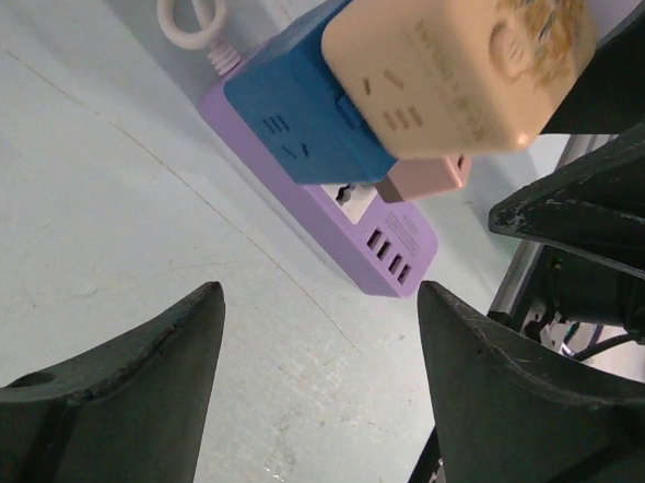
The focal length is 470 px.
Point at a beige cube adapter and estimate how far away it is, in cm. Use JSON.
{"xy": [458, 49], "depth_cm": 12.4}
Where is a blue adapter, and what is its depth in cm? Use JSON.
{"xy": [284, 93], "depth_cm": 17.4}
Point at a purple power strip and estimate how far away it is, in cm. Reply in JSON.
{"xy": [380, 248], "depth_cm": 26.9}
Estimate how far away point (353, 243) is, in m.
0.252
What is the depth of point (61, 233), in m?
0.192
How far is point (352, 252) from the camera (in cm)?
26.0
